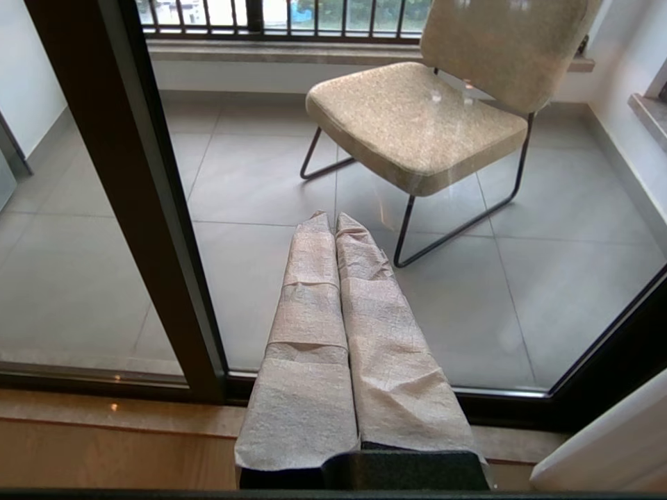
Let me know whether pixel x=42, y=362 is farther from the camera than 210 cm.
No
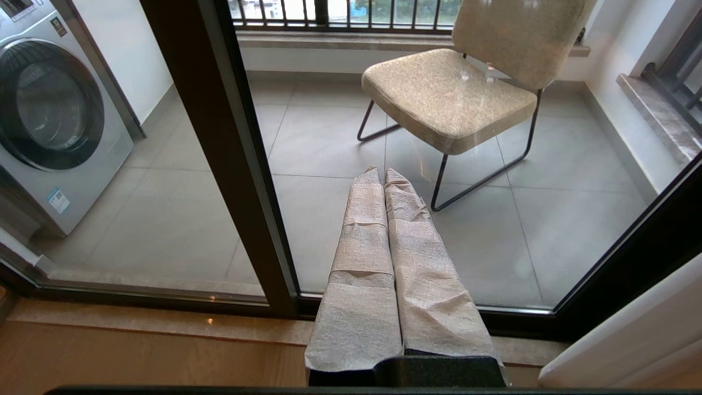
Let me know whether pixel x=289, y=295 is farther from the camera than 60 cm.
Yes
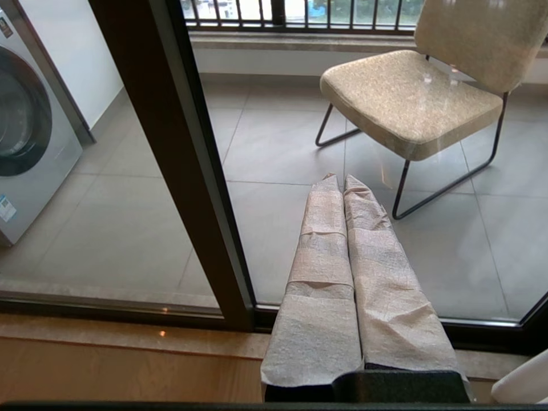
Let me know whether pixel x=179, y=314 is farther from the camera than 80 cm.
Yes
